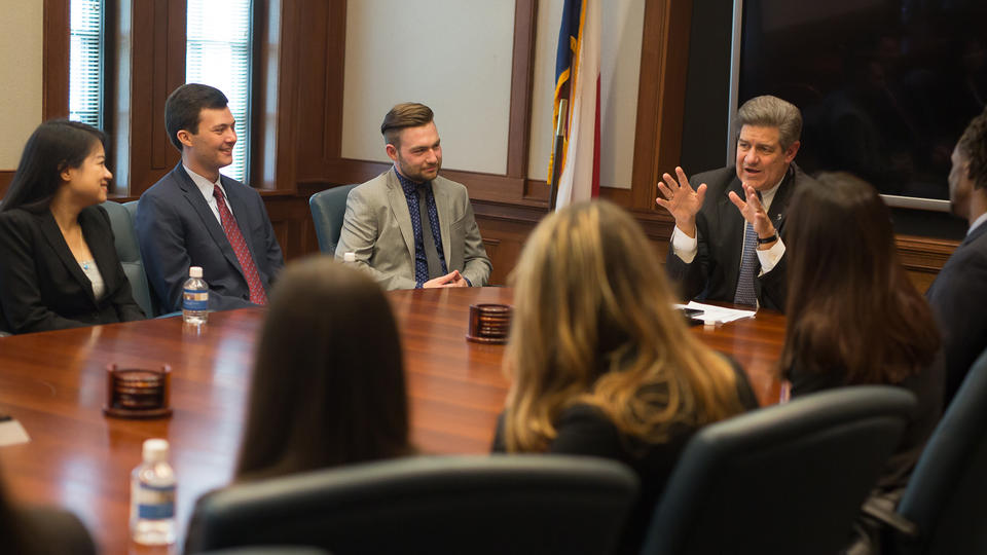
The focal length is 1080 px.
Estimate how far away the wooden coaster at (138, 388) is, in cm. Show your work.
Edges: (106, 392), (170, 392)
Physical size: about 12.9 cm
Apparent size = 170 - 106 = 64 px
Distance from the camera = focal length * physical size / apparent size = 1080 * 12.9 / 64 = 217.7 cm
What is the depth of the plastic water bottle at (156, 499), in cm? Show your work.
Edges: (154, 438), (152, 546)
Physical size: about 15.8 cm
Apparent size = sqrt((154 - 152)^2 + (546 - 438)^2) = 108 px
Distance from the camera = focal length * physical size / apparent size = 1080 * 15.8 / 108 = 158.0 cm
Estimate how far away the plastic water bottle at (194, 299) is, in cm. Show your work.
Edges: (196, 266), (194, 324)
Physical size: about 16.8 cm
Apparent size = sqrt((196 - 194)^2 + (324 - 266)^2) = 58 px
Distance from the camera = focal length * physical size / apparent size = 1080 * 16.8 / 58 = 312.8 cm
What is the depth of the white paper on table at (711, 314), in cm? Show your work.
Edges: (676, 305), (754, 317)
Physical size: about 26.3 cm
Apparent size = sqrt((754 - 676)^2 + (317 - 305)^2) = 79 px
Distance from the camera = focal length * physical size / apparent size = 1080 * 26.3 / 79 = 359.5 cm
